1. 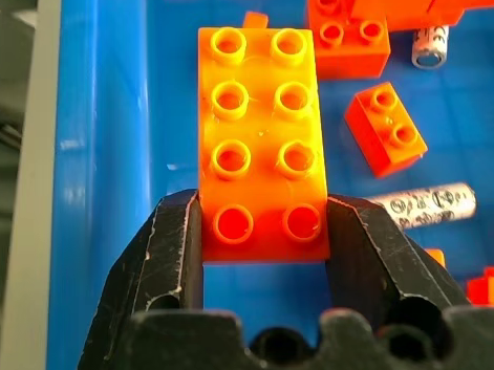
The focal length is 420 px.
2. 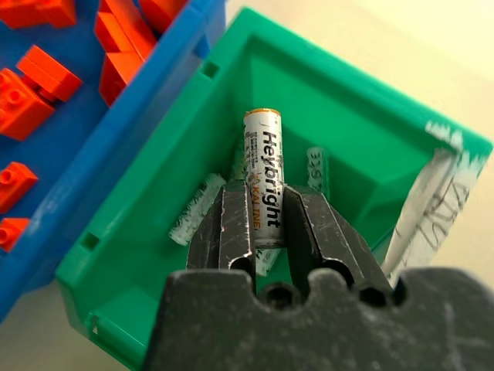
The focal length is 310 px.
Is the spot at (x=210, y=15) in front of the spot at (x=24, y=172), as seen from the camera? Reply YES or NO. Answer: YES.
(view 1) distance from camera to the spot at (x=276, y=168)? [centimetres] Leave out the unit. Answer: 9.8
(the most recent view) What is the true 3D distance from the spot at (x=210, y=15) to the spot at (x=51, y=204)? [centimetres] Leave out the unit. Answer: 11.1
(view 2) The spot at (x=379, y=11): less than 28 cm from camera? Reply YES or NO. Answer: YES.
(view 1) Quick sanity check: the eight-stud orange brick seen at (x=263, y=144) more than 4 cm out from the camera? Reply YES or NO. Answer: YES.
